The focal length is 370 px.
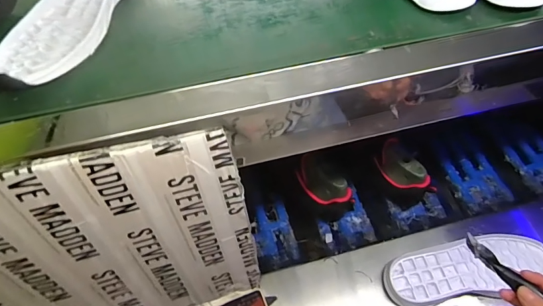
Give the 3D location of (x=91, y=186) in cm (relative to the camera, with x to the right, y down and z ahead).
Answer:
(-16.5, 3.1, 35.6)

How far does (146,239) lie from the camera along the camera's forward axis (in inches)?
16.97

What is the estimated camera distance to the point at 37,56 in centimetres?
40.8

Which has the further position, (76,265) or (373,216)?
(373,216)

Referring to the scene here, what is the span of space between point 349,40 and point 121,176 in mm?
272

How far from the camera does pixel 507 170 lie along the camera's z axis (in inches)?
28.91

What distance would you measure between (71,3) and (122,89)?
0.518 ft

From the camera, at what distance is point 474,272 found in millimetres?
565

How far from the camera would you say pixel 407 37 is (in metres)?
0.406

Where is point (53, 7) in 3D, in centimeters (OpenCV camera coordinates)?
(-25.3, -17.0, 45.3)

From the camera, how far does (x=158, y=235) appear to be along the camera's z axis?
0.430 m

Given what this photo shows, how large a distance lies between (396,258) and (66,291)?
462mm

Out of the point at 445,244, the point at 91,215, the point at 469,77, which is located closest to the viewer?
the point at 91,215

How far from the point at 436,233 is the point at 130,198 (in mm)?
487

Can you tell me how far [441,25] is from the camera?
41.6cm

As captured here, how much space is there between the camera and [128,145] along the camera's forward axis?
343 mm

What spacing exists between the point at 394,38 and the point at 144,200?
0.317 meters

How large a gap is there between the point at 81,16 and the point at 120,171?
0.683 ft

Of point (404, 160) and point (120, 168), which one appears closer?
point (120, 168)

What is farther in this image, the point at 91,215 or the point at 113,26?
the point at 113,26

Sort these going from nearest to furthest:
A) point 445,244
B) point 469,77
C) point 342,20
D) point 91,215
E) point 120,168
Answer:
point 120,168 < point 91,215 < point 342,20 < point 445,244 < point 469,77

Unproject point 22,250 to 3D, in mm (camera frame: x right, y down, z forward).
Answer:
(-252, 99, 396)

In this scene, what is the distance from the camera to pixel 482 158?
744mm
